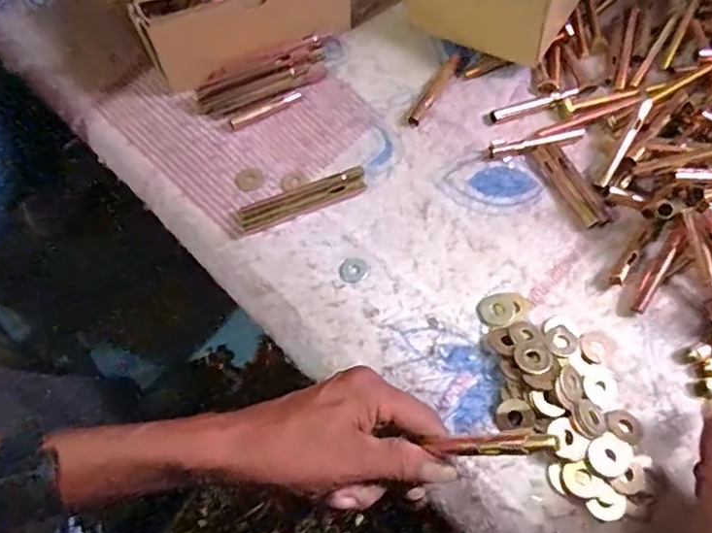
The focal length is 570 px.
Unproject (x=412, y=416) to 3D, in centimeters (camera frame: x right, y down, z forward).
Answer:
(3.3, 8.8, 33.2)

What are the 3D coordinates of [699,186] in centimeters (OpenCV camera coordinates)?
(25.1, -5.8, 40.3)

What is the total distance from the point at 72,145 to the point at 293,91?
12.43 inches

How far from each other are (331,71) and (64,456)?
0.373m

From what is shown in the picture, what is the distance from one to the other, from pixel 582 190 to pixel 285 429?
307mm

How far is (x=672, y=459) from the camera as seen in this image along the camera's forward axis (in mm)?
362

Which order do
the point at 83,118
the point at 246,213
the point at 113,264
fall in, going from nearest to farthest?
the point at 246,213 → the point at 83,118 → the point at 113,264

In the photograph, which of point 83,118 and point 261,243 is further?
point 83,118

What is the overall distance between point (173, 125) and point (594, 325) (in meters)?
0.378

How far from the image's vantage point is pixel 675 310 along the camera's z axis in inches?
16.29

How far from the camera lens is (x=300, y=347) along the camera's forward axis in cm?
41.7

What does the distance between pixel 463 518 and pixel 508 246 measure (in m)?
0.202

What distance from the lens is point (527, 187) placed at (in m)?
0.465

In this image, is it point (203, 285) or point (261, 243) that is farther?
point (203, 285)

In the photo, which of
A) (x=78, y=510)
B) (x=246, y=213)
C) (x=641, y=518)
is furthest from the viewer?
(x=246, y=213)

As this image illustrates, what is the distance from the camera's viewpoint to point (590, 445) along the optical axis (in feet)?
1.183

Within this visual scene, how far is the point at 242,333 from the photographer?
0.811 metres

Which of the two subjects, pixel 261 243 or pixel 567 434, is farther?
pixel 261 243

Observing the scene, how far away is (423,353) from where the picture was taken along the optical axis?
0.401 meters

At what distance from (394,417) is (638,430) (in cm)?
17.5

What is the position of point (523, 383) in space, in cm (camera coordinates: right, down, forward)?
(11.4, 8.0, 38.3)

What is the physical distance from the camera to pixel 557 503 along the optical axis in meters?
0.350

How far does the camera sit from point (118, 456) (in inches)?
11.70
